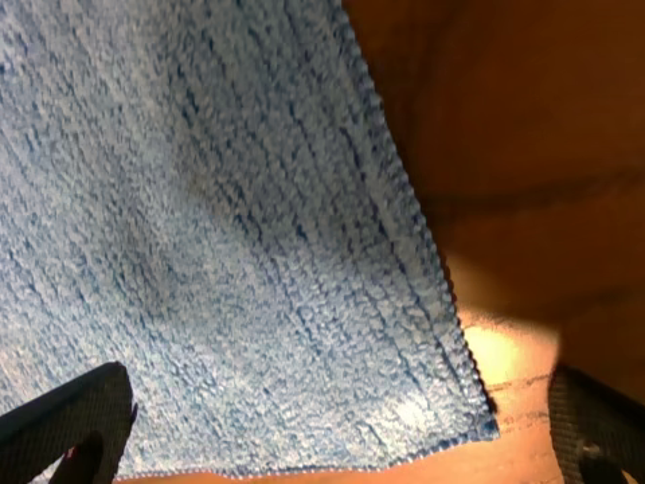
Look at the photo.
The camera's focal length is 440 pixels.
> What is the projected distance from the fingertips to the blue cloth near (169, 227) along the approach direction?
approximately 0.8 in
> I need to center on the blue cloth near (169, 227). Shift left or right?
left
